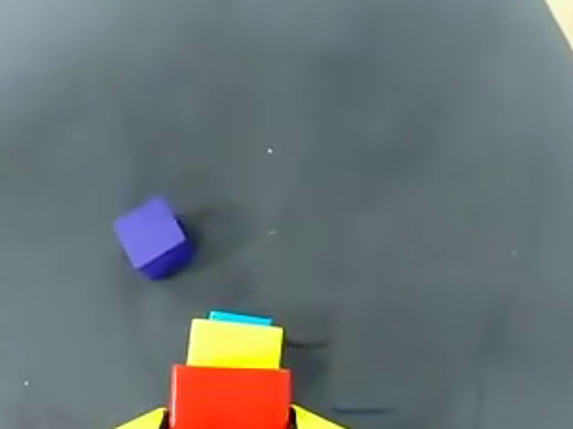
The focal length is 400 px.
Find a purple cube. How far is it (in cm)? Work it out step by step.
Position in the image: (150, 234)
Edge pixels: (127, 256), (179, 225)
Apparent size = sqrt((179 - 127)^2 + (256 - 225)^2) = 61 px
Physical size: about 3.1 cm
Depth = focal length * physical size / apparent size = 400 * 3.1 / 61 = 20.3 cm
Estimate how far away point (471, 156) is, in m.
0.237
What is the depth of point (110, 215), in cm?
23.7
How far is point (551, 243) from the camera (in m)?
0.219
